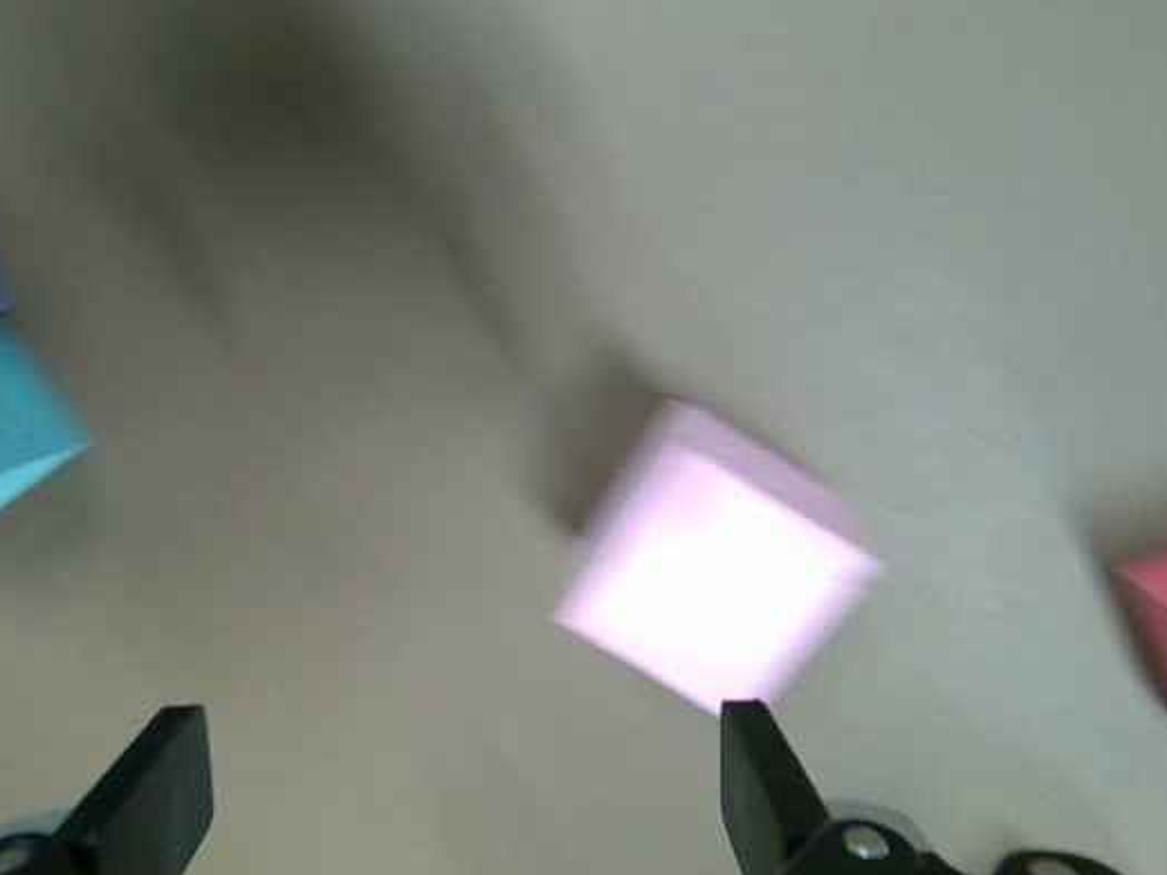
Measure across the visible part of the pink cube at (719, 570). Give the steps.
Physical size ≈ 9.1 cm
Endpoints: (604, 499), (827, 638)
Size in the image = √((827 − 604)² + (638 − 499)²) = 263 px
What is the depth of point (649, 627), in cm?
23.7
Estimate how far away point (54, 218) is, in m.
0.31
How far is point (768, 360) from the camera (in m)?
0.28
